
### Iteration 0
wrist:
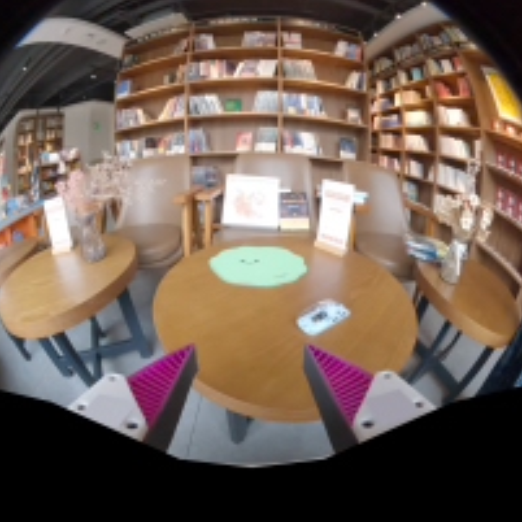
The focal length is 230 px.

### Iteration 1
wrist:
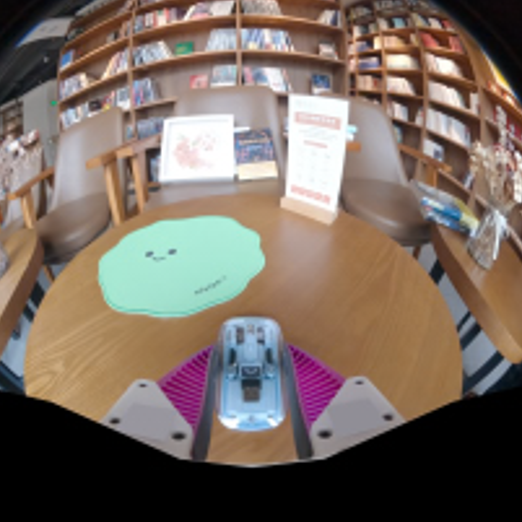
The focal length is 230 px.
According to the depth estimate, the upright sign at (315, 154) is 35cm from the camera.
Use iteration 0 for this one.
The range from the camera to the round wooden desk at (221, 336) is 37cm.
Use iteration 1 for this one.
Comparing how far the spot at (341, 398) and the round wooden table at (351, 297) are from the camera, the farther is the round wooden table at (351, 297).
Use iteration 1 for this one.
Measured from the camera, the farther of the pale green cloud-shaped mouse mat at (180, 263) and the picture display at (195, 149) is the picture display.
